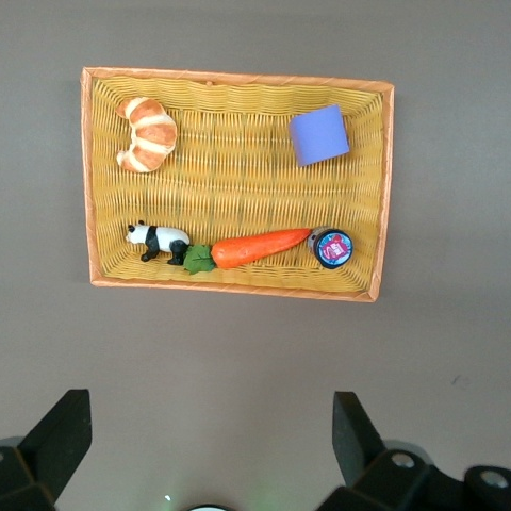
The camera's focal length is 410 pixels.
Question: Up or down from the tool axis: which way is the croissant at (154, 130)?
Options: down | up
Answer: up

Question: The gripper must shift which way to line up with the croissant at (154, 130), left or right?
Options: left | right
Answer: left

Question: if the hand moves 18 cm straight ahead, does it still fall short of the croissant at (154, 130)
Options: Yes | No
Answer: Yes

